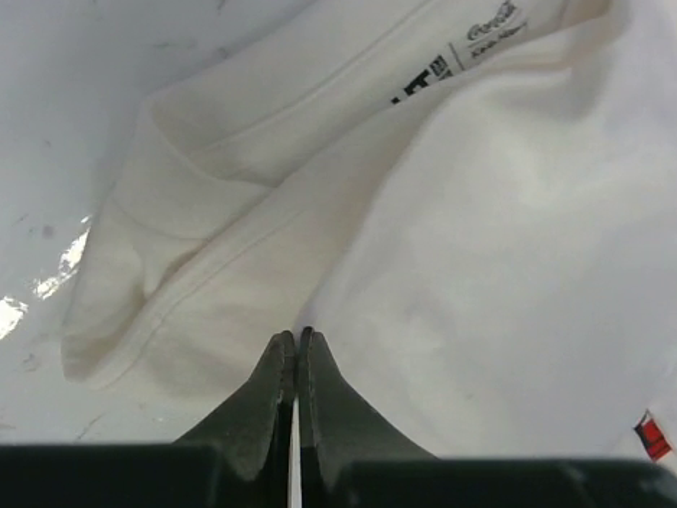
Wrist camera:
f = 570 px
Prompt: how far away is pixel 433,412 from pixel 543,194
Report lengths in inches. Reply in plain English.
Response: Estimated: 4.1 inches.

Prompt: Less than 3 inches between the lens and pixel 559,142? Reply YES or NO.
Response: NO

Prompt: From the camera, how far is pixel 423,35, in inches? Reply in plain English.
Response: It's about 6.6 inches away.

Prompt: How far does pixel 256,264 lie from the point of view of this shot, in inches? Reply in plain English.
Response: I'd say 7.1 inches.

